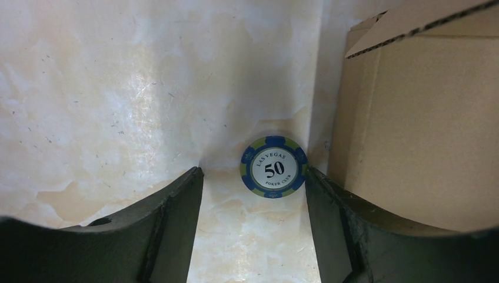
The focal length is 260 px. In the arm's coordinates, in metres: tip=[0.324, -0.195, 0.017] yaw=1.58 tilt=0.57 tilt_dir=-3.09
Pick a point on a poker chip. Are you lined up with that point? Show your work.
Poker chip: pixel (274, 162)
Where the gripper would land: (253, 174)
Error right in the image ≈ 0.012 m
Error up in the image ≈ 0.008 m
Image right, in the arm's axes = (cos(yaw), sin(yaw)) = (cos(1.58), sin(1.58)) = (-0.009, 1.000)
Image up, in the arm's axes = (-sin(yaw), cos(yaw)) = (-1.000, -0.009)
Move = error right · image right + error up · image up = 0.012 · (-0.009, 1.000) + 0.008 · (-1.000, -0.009) = (-0.008, 0.012) m
Goal = tip + move = (0.324, -0.195) + (-0.008, 0.012) = (0.316, -0.183) m
Distance to move = √((-0.008)² + 0.012²) = 0.014 m
Lined up (within 0.02 m)? 0.014 < 0.02, so yes
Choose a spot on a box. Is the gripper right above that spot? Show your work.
Box: pixel (415, 156)
Where the gripper would land: (253, 174)
Error right in the image ≈ 0.094 m
Error up in the image ≈ 0.011 m
Image right, in the arm's axes = (cos(yaw), sin(yaw)) = (cos(1.58), sin(1.58)) = (-0.009, 1.000)
Image up, in the arm's axes = (-sin(yaw), cos(yaw)) = (-1.000, -0.009)
Move = error right · image right + error up · image up = 0.094 · (-0.009, 1.000) + 0.011 · (-1.000, -0.009) = (-0.012, 0.094) m
Goal = tip + move = (0.324, -0.195) + (-0.012, 0.094) = (0.312, -0.101) m
Distance to move = √((-0.012)² + 0.094²) = 0.095 m
Lined up (within 0.02 m)? 0.095 ≥ 0.02, so no
